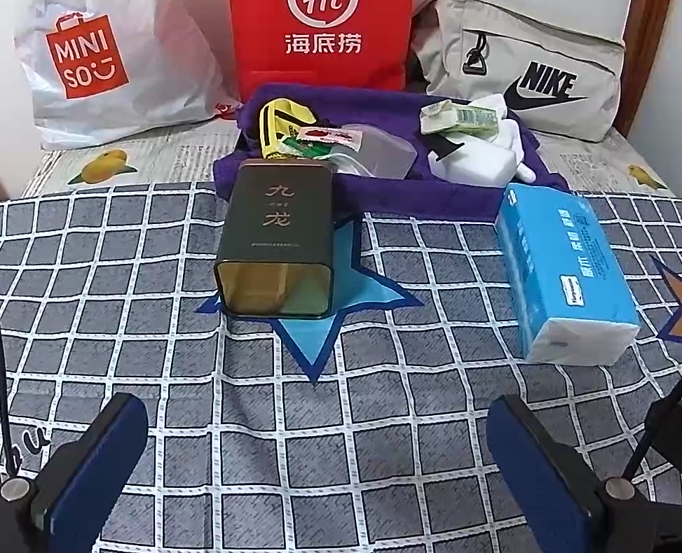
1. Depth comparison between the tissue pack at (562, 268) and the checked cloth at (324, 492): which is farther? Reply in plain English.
Ranking the tissue pack at (562, 268) and the checked cloth at (324, 492) by depth, the farther comes out as the tissue pack.
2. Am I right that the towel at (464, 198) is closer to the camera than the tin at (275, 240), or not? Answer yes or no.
No
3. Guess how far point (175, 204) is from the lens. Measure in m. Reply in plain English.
The estimated depth of point (175, 204) from the camera is 0.382 m.
